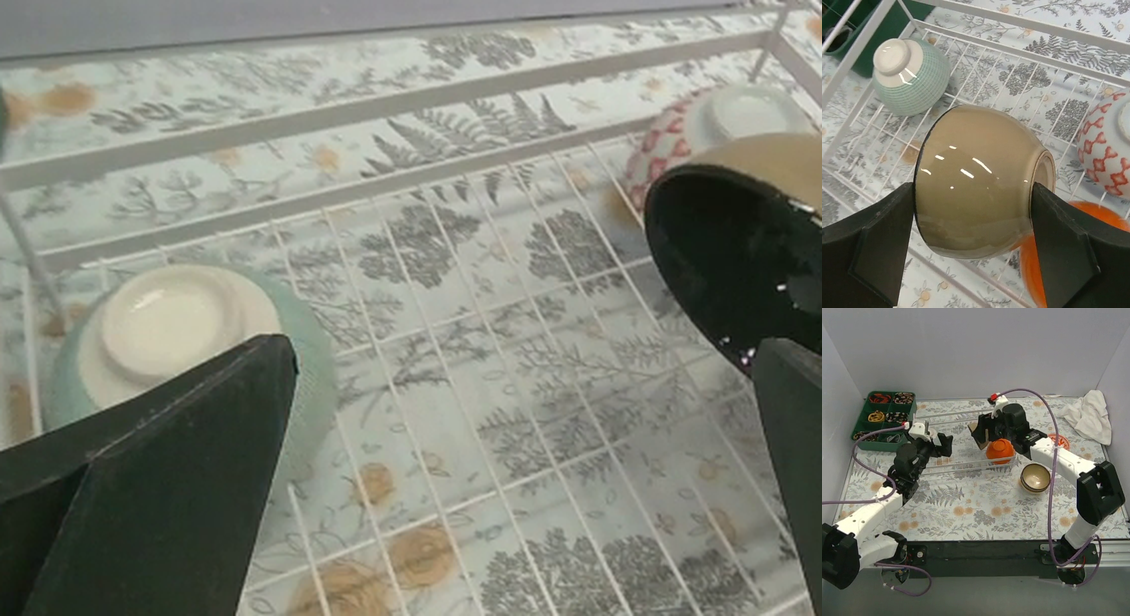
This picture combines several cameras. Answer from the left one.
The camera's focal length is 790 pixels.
Measure how far the held bowl located at (778, 274) is from the gripper's fingertips. Answer in a sentence.
The straight-line distance between the gripper tips and the held bowl located at (778, 274) is 17.4 cm.
Could you estimate how far the pale green bowl located at (184, 345) is from the fingertips of the gripper? Answer in a sentence.
The straight-line distance between the gripper tips and the pale green bowl located at (184, 345) is 17.7 cm.
